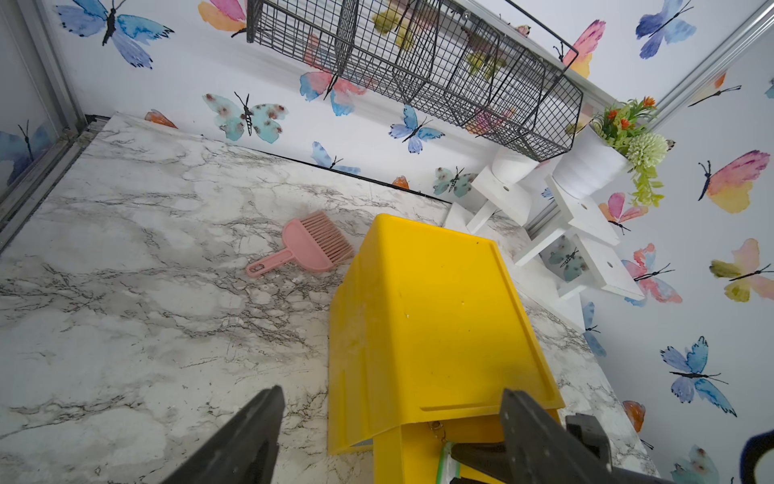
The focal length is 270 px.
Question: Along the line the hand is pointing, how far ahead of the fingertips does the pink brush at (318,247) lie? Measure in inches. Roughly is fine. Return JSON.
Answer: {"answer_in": 15}

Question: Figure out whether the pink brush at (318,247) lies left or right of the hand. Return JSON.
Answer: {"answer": "left"}

